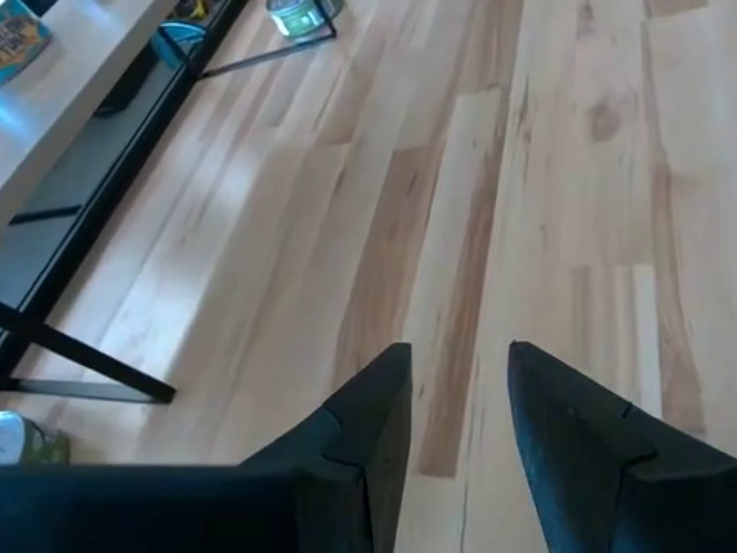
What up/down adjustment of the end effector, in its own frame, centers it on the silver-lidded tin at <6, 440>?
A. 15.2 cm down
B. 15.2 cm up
A
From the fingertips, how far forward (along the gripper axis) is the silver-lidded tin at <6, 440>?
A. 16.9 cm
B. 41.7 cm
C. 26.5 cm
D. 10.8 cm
A
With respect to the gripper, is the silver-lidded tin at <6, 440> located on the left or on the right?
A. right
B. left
B
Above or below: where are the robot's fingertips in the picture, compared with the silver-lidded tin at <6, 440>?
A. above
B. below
A
